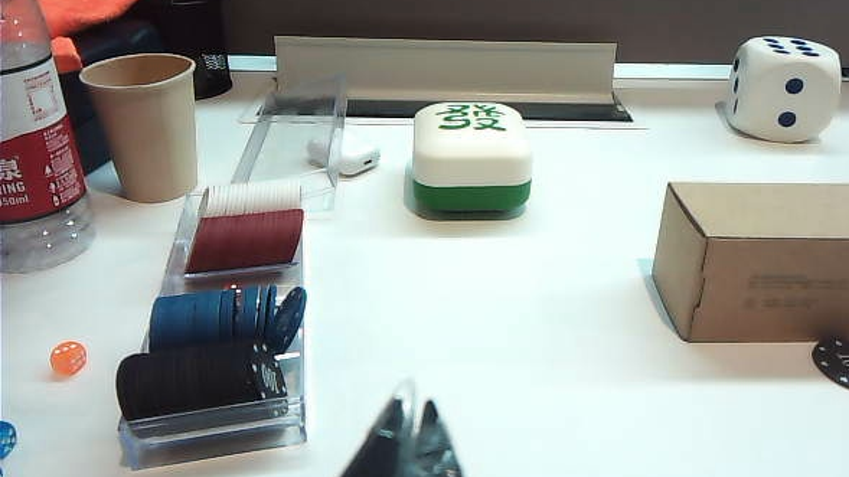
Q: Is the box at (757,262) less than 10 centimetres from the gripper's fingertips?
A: no
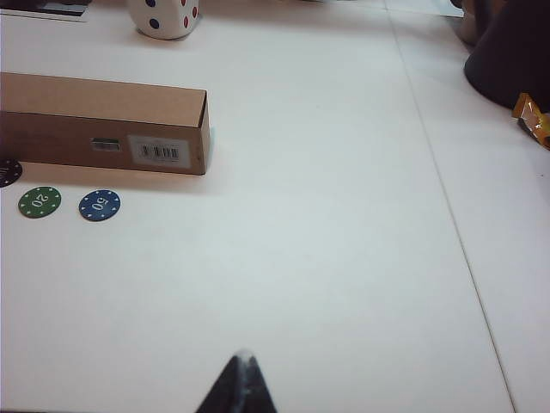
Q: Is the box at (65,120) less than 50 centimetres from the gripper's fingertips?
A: yes
